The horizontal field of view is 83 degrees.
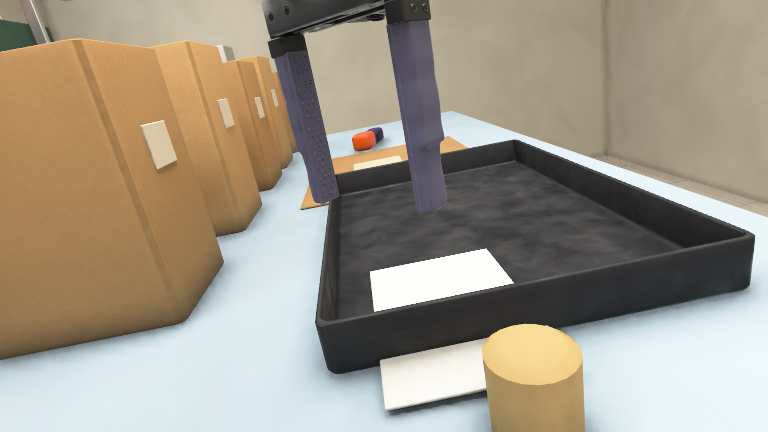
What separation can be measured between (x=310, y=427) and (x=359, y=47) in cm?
315.6

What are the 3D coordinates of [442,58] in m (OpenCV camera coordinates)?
(0.434, -1.167, 3.213)

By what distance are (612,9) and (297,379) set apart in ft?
11.916

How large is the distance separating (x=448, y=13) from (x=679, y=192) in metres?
2.913

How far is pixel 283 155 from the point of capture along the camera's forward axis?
127.8cm

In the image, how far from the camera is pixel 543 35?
3.220 meters

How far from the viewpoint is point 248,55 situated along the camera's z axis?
3102 millimetres

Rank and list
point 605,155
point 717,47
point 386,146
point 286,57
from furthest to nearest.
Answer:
point 605,155
point 717,47
point 386,146
point 286,57

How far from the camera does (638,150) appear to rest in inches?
123.58

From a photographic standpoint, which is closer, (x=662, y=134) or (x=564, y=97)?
(x=662, y=134)

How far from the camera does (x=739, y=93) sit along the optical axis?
223.2 cm

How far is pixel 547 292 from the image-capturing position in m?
0.342

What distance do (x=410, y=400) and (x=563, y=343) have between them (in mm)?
114

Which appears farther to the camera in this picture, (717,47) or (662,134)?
(662,134)

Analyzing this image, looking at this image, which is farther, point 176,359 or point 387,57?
point 387,57

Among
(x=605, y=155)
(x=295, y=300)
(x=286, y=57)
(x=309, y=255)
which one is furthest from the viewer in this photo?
(x=605, y=155)

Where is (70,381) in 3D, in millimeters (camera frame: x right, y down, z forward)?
(-300, 158, 414)

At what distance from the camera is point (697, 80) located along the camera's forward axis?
248.4 cm

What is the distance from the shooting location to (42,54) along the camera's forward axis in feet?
1.272

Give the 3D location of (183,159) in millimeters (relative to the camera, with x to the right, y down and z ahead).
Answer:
(-259, -73, 561)

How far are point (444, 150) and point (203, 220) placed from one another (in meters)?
0.671

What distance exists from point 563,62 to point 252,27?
2306 mm

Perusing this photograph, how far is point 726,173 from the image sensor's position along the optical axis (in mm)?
2410
